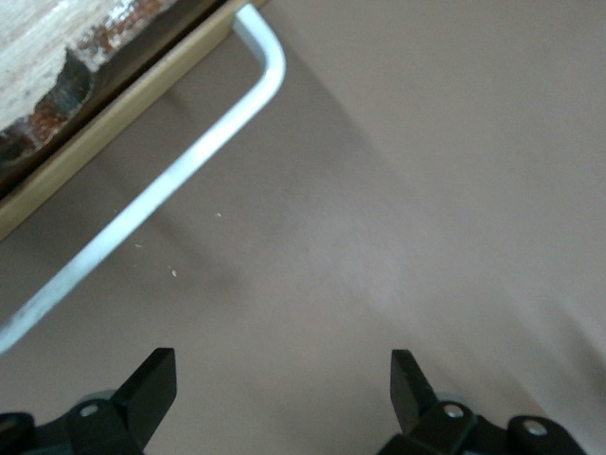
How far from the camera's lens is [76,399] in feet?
0.87

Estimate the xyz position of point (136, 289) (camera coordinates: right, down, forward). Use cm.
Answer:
(-12.5, 4.3, 27.0)

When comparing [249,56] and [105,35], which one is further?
[249,56]

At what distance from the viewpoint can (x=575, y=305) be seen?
1.237ft

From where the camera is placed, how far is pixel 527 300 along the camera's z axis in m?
0.36

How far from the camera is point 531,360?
0.37 metres

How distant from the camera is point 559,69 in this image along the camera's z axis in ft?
1.17

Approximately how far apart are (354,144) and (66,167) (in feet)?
0.69

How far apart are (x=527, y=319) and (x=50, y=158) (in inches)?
15.99

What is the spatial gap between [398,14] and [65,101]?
0.959 feet

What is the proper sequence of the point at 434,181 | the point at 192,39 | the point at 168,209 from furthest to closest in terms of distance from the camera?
the point at 434,181 > the point at 168,209 > the point at 192,39

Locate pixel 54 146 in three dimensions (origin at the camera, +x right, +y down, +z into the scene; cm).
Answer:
(-8.5, -2.9, 12.2)

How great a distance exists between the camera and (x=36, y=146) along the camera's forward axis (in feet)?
0.35

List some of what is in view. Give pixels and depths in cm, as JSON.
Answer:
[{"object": "handle", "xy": [171, 181], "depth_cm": 13.7}]

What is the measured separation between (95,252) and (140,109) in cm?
12.4

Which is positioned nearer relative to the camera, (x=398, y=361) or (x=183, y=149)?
(x=398, y=361)

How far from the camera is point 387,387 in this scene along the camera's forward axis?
0.33 metres

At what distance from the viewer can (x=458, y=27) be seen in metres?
0.33
